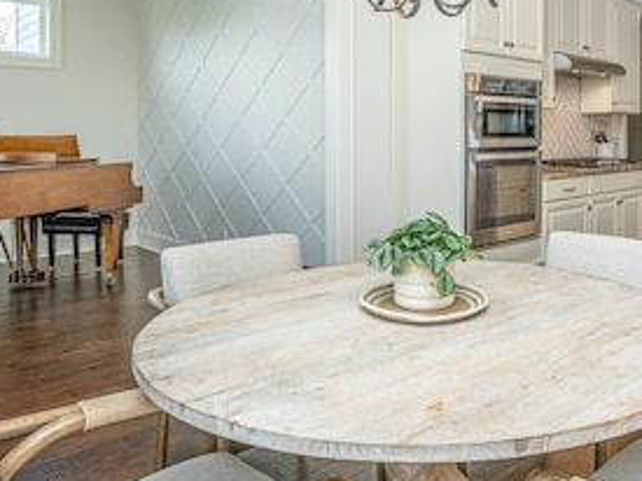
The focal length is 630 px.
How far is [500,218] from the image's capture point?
3727mm

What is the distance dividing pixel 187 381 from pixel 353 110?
2.57 metres

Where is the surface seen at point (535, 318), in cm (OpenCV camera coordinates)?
(51, 18, 146)

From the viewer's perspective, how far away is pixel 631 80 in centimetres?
532

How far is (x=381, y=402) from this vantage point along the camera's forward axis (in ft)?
3.59

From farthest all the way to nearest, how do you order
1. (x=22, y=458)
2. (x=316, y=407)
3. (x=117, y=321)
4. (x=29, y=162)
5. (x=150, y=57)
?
(x=150, y=57), (x=29, y=162), (x=117, y=321), (x=22, y=458), (x=316, y=407)

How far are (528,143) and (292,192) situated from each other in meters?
1.66

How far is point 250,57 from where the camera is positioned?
4924mm

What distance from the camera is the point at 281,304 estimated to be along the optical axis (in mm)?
1677

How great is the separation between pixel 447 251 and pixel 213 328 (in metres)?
0.55

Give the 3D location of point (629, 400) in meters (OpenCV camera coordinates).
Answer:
(0.52, 0.27, 1.01)

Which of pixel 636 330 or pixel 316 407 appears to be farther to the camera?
pixel 636 330

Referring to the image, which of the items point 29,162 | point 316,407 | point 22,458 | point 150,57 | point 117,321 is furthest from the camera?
point 150,57

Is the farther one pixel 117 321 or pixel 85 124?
pixel 85 124

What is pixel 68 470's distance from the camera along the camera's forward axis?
246cm

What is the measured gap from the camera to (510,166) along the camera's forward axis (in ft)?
12.3

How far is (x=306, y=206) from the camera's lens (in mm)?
4380

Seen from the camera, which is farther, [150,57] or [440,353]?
[150,57]

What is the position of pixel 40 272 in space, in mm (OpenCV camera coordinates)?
(-2034, 189, 5422)

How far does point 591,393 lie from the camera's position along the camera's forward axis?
41.6 inches

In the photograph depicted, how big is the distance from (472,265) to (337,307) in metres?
0.67

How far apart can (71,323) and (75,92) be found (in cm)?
311

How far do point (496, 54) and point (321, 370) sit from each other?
2.91m
